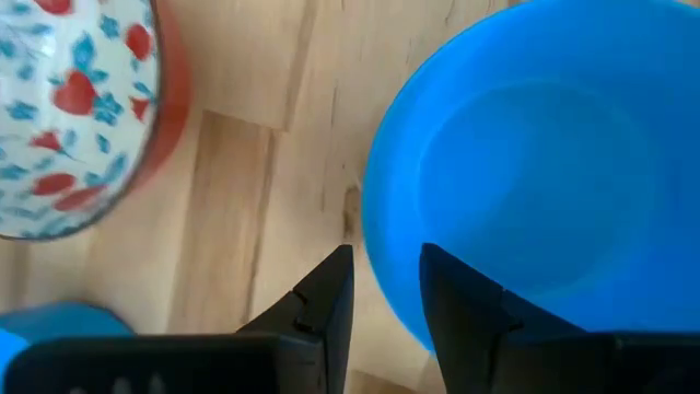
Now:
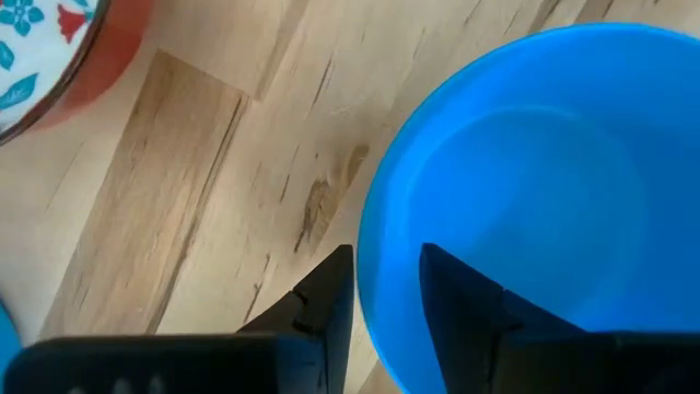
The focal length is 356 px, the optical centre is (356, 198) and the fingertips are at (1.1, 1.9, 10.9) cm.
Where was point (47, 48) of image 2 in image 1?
[129, 132]
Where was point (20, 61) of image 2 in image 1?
[113, 146]
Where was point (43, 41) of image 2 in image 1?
[125, 127]
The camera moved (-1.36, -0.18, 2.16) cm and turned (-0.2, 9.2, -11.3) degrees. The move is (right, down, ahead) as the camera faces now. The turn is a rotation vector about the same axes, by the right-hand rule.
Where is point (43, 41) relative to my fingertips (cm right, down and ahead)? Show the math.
Match in image 1: (125, 127)
Lens distortion: small
Corrected for the turn = (125, 127) rotated by (0.2, -9.2, 11.3) degrees = (56, 61)
Disparity in y = 61 - 41 = 20 px
Pixels from centre = 61 - 198 = -137 px
Depth = (focal length * move down - pixels from centre * move ahead) / disparity = (356 * (-0.18) - (-137) * 2.16) / 20 = (-64.08 - (-295.92)) / 20 = 231.84 / 20 = 11.6 cm
Right of the camera: about -10.4 cm
Down from the camera: about -5.2 cm
Offset = (right, down, depth) - fingertips = (-10.4, -5.2, 11.6) - (1.1, 1.9, 10.9) = (-11.5, -7.1, 0.7) cm
Between the fingers? no
